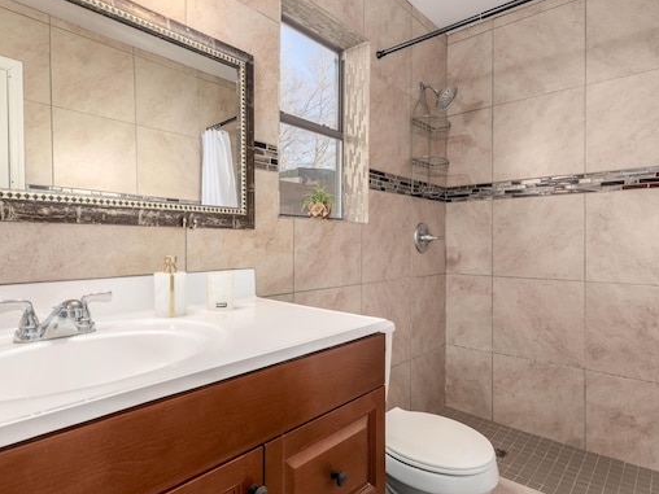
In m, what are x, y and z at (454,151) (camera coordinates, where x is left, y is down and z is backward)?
(-0.83, -0.64, -2.63)

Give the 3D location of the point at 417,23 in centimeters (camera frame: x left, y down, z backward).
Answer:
(-52, -135, -236)

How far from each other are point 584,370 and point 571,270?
0.54 meters

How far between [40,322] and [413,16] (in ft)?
7.93

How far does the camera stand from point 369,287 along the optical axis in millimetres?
1994

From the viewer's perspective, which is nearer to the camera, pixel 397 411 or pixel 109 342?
pixel 109 342

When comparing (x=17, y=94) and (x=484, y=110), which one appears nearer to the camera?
(x=17, y=94)

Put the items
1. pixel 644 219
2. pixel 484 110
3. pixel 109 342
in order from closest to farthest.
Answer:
pixel 109 342
pixel 644 219
pixel 484 110

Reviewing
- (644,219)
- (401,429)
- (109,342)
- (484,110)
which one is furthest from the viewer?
(484,110)

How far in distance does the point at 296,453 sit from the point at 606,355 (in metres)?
2.04

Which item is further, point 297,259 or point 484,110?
point 484,110

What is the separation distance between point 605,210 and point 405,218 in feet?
3.34

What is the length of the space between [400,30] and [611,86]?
1.14 m

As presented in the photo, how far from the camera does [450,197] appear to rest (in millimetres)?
2656

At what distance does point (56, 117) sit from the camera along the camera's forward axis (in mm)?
939

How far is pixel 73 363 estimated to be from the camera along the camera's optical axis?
0.79m

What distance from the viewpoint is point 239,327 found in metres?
0.93

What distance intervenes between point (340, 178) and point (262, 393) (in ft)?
4.99

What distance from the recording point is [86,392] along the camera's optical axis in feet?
1.70

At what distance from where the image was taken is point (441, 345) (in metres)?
2.66

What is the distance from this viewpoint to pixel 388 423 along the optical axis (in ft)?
5.28

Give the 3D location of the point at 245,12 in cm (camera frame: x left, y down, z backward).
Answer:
(31, -86, -139)

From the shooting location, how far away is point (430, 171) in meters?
2.51
